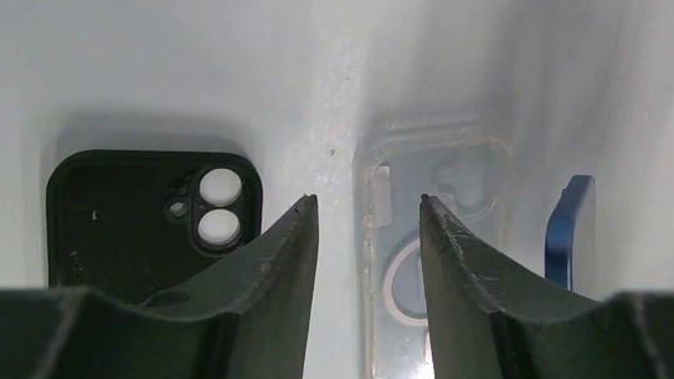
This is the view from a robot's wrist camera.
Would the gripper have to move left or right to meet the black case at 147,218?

Left, that's it.

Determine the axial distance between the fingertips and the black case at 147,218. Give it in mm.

Approximately 17 millimetres.

